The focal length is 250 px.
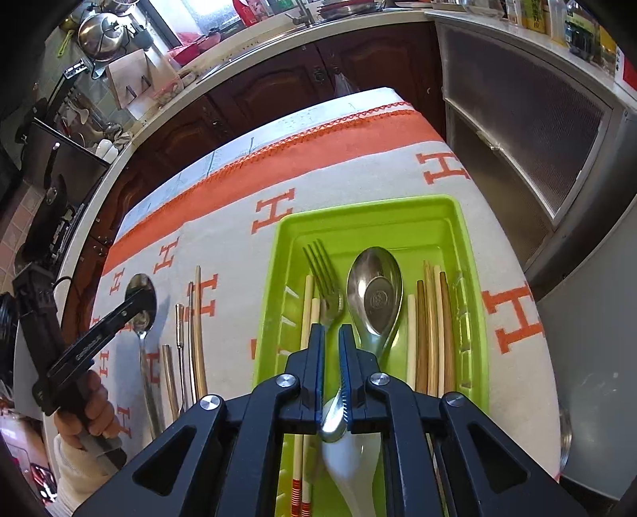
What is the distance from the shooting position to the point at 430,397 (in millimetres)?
72

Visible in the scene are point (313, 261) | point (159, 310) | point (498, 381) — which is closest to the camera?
point (498, 381)

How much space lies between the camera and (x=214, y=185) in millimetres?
311

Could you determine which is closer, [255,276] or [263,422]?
[263,422]

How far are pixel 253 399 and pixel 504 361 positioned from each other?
5.75 inches

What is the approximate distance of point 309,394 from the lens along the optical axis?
7.5cm

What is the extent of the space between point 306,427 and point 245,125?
870 mm

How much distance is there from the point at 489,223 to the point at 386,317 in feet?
0.385

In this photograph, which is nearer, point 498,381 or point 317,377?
point 317,377

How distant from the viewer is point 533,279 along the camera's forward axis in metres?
0.520

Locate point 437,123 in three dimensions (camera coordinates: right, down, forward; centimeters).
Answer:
(41.4, -57.9, 74.0)

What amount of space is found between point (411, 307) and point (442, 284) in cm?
2.6

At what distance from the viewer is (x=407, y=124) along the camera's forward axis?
0.797 ft

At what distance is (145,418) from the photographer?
0.602 feet

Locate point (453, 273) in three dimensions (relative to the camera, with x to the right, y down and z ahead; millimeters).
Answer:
(79, 0, 142)

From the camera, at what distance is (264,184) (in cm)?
26.7

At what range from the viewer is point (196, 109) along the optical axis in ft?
1.887

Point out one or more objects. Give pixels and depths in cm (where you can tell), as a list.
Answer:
- white ceramic spoon (350, 469)
- steel fork (325, 279): 17.6 cm
- large steel spoon (374, 293): 14.8 cm
